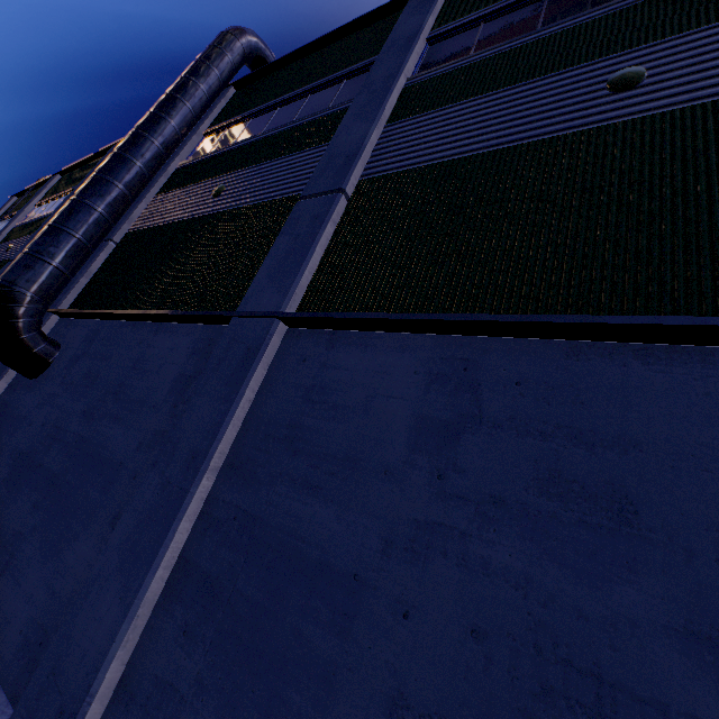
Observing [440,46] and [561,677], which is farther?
[440,46]

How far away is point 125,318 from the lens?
24.0 ft

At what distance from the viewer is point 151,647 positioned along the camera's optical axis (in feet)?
11.4

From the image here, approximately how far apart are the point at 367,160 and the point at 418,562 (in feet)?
20.2

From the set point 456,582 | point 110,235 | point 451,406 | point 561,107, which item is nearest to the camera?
point 456,582

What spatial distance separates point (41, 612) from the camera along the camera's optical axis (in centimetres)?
434

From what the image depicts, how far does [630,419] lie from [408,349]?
1.99 metres

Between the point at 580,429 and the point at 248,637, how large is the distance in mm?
3259

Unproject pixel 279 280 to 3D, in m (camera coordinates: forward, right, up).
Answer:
(5.27, -1.18, 1.16)

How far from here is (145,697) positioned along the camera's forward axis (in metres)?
3.24

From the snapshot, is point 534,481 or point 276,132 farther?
point 276,132

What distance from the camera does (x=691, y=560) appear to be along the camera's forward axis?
2168 mm

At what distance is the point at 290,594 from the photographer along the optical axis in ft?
10.3

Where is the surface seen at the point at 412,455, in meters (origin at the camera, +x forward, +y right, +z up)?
(3.27, 0.48, -0.87)

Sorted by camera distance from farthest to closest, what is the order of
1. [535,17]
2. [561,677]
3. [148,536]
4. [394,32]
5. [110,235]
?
[110,235] > [394,32] > [535,17] > [148,536] > [561,677]

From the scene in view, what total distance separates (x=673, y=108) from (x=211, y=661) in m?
7.19

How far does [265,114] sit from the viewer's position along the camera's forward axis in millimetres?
10586

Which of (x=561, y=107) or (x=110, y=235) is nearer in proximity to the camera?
(x=561, y=107)

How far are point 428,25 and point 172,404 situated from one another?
30.9ft

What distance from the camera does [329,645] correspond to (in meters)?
2.80

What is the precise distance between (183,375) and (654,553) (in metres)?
5.67

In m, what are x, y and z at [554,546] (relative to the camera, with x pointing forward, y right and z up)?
(2.49, 1.35, -1.30)

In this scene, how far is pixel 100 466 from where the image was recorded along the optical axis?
529 centimetres
